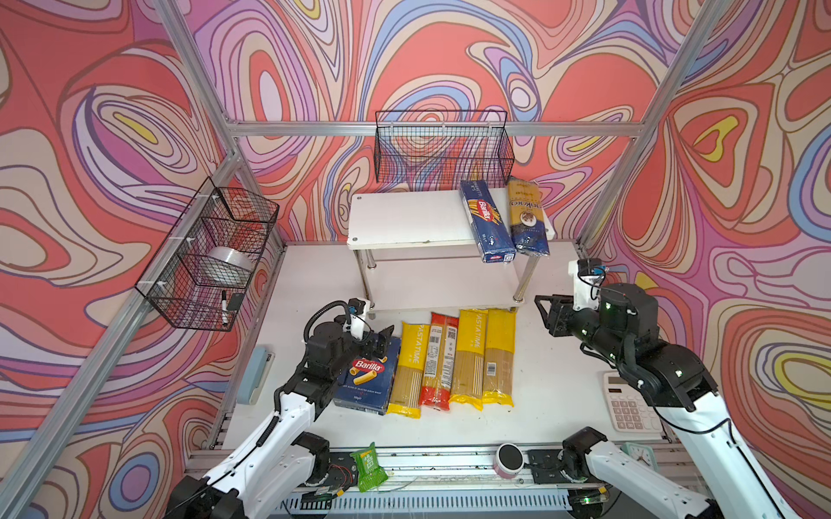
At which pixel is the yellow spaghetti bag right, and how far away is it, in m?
(500, 337), 0.971 m
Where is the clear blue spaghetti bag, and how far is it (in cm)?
(528, 230), 73.7 cm
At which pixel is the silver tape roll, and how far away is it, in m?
(227, 265), 0.707 m
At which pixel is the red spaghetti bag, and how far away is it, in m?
(436, 389), 0.839 m
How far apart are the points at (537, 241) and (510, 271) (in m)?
0.38
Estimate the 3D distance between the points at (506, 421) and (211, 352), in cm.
80.2
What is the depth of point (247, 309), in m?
1.04
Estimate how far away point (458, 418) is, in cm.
83.1
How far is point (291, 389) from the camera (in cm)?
58.3
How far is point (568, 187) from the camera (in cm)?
110.8
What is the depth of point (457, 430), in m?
0.84
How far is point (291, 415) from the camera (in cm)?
53.4
